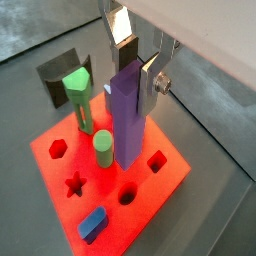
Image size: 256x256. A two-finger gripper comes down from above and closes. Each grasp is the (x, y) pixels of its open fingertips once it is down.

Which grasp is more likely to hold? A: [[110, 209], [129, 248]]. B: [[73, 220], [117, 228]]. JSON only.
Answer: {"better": "B", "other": "finger_hits_object"}

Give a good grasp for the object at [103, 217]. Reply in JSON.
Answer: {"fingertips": [[88, 212], [102, 241]]}

